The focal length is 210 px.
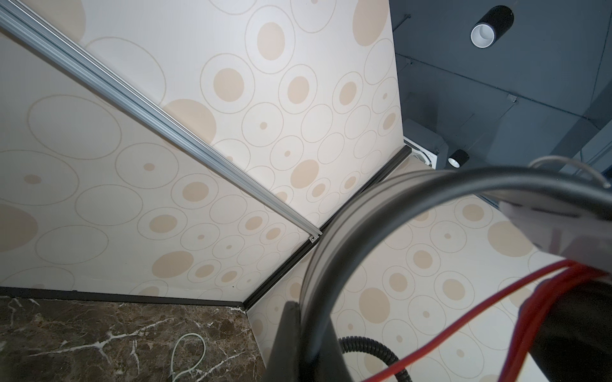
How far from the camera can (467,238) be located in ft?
2.330

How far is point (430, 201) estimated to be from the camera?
6.4cm

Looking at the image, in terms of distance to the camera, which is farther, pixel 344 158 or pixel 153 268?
pixel 344 158

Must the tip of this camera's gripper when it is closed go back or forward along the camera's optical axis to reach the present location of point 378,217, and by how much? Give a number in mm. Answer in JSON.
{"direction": "back", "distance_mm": 29}

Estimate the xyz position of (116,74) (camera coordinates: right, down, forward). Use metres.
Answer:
(-0.287, -0.168, 0.328)

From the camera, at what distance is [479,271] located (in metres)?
0.663

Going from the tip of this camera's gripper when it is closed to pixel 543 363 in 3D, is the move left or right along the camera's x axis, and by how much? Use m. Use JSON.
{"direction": "right", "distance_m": 0.124}

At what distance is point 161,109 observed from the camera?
37.2cm

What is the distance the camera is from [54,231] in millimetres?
411

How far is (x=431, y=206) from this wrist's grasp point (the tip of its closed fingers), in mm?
68

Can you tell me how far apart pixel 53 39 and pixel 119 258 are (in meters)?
0.437

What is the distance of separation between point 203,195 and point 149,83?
25.9 centimetres

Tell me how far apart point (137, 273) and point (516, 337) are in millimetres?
730

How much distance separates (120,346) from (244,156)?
1.572 ft

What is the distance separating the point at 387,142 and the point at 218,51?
662mm

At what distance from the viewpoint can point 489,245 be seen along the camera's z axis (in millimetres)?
677

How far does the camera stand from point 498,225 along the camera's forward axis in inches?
27.07

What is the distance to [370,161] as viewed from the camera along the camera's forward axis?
0.847 metres

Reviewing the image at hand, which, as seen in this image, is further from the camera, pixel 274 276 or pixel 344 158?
pixel 274 276

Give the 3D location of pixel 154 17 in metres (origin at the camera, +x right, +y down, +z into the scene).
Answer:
(-0.219, -0.239, 0.314)

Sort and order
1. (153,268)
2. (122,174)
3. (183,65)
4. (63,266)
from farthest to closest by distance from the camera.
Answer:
(153,268) → (63,266) → (122,174) → (183,65)

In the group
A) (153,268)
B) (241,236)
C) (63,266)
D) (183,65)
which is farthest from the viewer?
(241,236)

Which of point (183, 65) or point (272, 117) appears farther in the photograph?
point (272, 117)

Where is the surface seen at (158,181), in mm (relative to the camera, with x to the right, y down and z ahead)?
(-312, -18, 461)

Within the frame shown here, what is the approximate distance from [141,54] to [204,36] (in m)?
0.099

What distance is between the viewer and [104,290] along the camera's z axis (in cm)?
53.3

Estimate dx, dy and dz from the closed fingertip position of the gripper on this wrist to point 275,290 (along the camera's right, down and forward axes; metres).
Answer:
(-0.119, 0.353, 0.838)
